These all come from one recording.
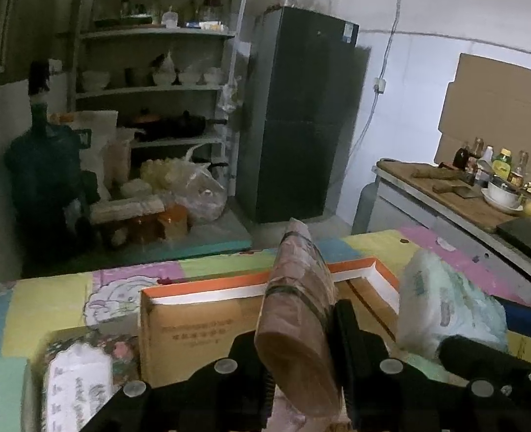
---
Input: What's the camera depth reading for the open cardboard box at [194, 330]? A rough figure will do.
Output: 1 ft
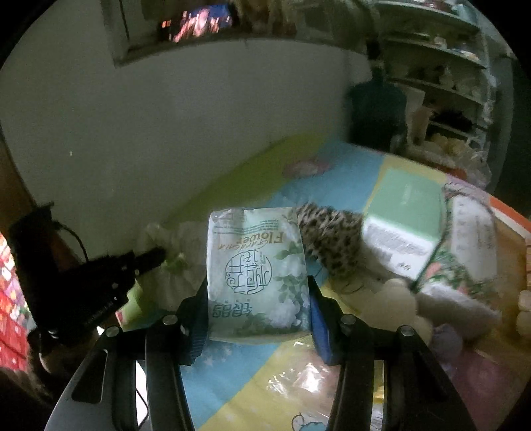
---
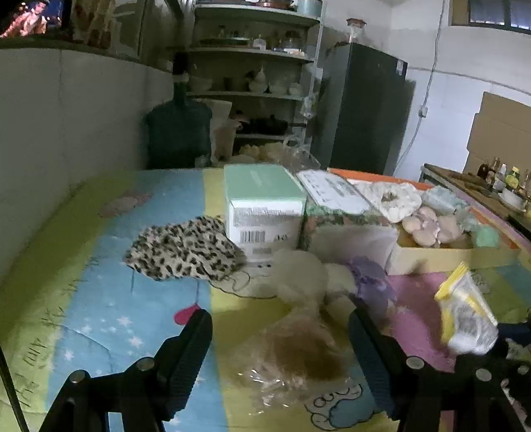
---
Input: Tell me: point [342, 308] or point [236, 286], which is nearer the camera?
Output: Point [342, 308]
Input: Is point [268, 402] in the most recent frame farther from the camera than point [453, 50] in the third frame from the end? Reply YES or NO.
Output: NO
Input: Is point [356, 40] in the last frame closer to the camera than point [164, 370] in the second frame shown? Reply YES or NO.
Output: NO
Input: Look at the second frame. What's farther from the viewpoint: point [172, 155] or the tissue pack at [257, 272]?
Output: Point [172, 155]
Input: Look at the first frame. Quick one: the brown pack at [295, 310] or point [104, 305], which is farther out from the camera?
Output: Point [104, 305]
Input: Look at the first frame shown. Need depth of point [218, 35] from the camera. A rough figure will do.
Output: 5 ft
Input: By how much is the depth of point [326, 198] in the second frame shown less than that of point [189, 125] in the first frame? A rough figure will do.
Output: 5 ft
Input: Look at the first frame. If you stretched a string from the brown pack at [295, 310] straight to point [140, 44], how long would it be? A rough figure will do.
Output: 7 ft
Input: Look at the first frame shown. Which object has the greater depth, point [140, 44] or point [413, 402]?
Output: Point [140, 44]
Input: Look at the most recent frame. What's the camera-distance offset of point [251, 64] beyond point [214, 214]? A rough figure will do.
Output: 5 ft
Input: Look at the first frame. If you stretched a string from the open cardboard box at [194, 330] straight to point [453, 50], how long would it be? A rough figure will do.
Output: 6 ft
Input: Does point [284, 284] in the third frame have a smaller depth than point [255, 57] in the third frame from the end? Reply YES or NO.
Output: YES
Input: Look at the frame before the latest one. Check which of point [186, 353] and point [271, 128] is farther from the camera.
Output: Point [271, 128]
